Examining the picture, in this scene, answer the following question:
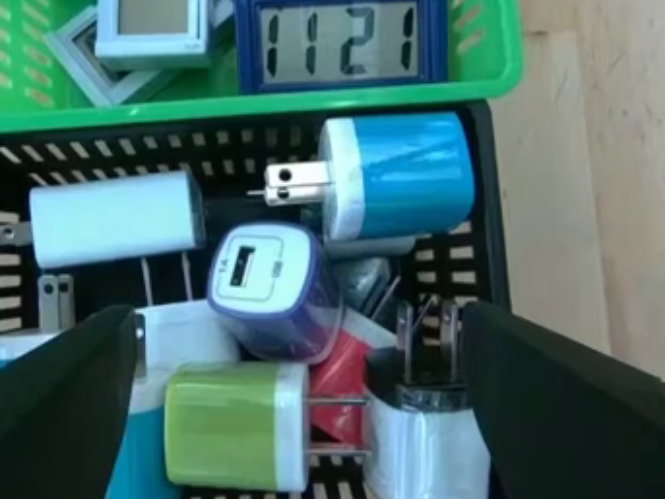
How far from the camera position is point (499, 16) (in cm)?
16.7

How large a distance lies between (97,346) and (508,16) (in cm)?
13.4

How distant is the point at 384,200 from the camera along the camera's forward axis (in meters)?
0.16

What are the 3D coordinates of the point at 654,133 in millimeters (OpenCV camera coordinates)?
(109, -40, 229)

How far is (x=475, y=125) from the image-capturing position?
166 millimetres

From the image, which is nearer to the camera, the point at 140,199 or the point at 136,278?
the point at 140,199

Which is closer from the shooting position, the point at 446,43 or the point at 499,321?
the point at 499,321

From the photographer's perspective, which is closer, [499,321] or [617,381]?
[617,381]

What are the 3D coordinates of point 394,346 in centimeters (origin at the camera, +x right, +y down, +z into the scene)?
(1.6, 2.7, 17.9)

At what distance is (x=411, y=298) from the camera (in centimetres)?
21.0

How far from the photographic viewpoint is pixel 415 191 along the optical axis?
6.21 inches

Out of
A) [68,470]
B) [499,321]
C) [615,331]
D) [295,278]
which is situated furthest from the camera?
[615,331]

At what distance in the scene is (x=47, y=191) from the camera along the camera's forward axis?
16.8 centimetres

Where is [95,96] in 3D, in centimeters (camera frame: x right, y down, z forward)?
(-7.5, -4.9, 19.0)

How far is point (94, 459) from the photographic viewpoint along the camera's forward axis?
8.4cm

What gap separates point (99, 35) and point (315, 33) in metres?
0.07

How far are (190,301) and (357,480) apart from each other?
67 mm

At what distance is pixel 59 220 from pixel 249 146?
58 millimetres

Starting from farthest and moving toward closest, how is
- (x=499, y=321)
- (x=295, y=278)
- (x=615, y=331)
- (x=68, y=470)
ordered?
(x=615, y=331)
(x=295, y=278)
(x=499, y=321)
(x=68, y=470)

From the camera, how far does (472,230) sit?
172 millimetres

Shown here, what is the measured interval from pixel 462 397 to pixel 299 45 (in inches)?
4.18

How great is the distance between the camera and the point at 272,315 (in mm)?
159

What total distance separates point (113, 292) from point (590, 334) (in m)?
0.16
